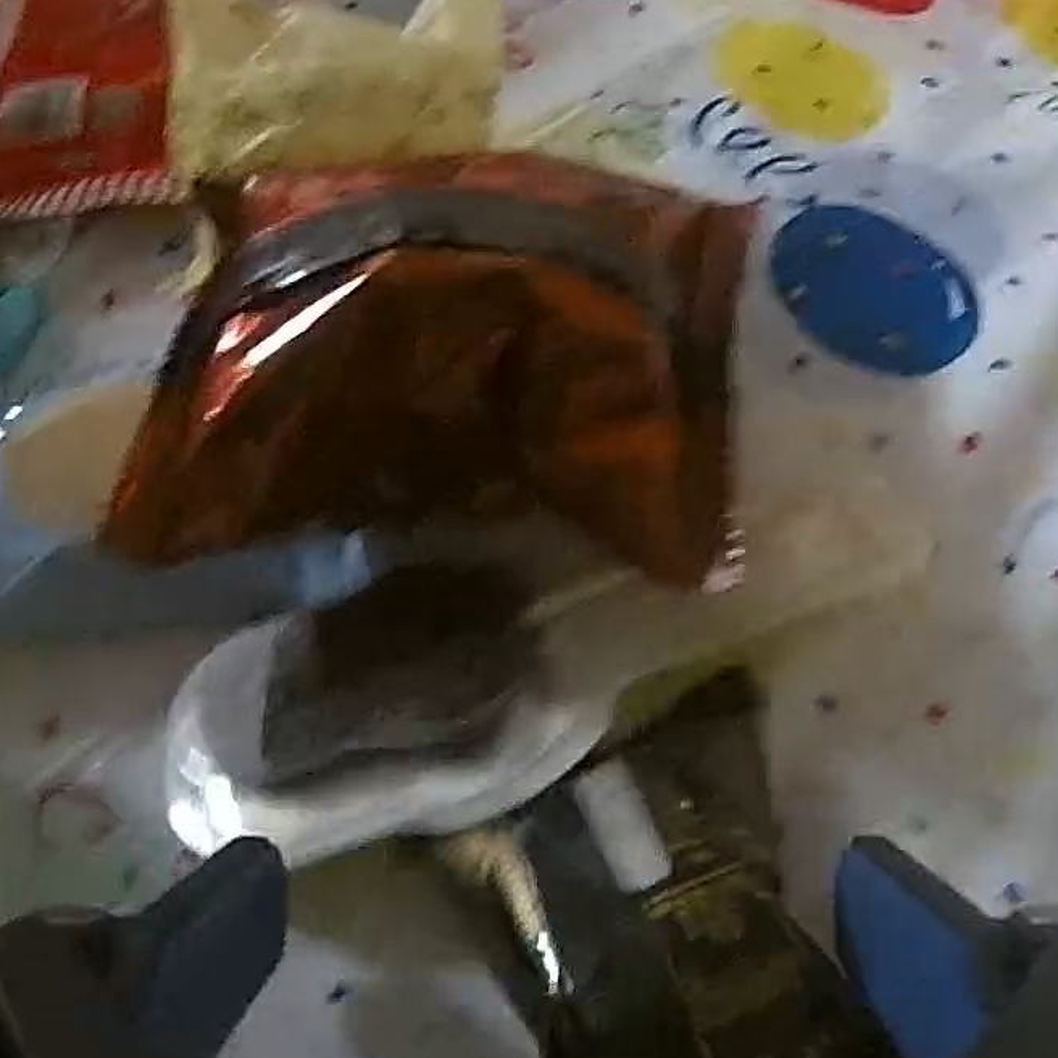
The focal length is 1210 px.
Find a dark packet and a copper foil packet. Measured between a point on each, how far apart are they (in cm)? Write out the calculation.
Dark packet: at (712, 1050), depth ~ 11.6 cm
Copper foil packet: at (495, 329), depth ~ 14.8 cm
Difference in the image plane ~ 8.2 cm
Depth difference = 14.8 - 11.6 = 3.2 cm
Distance = sqrt(difference in the image plane**2 + depth difference**2) = sqrt(8.2**2 + 3.2**2) = 8.8 cm
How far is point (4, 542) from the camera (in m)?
0.170
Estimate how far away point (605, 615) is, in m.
0.162
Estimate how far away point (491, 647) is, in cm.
15.9
